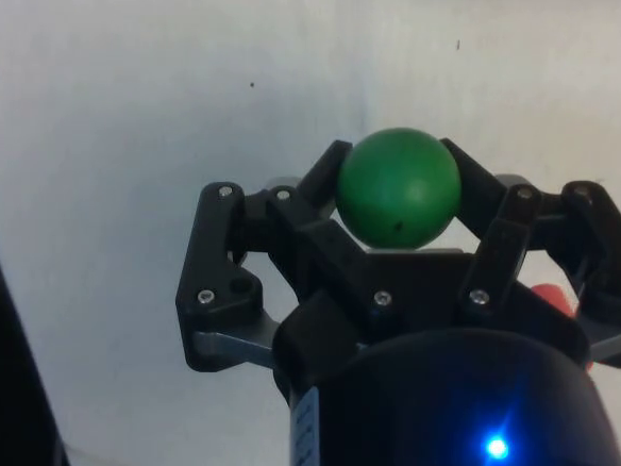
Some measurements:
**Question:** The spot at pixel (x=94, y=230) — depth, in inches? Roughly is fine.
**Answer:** I'd say 17 inches.

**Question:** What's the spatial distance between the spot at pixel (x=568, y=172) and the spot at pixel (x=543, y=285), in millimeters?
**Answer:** Roughly 85 millimeters in a straight line.

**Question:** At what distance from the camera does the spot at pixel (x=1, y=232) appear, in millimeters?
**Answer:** The camera is 434 millimeters from the spot at pixel (x=1, y=232).

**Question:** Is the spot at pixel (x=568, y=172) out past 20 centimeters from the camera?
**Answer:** Yes

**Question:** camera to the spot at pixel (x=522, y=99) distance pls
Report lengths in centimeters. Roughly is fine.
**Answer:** Looks like 37 centimeters.

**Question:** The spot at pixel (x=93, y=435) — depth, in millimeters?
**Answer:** Looks like 543 millimeters.

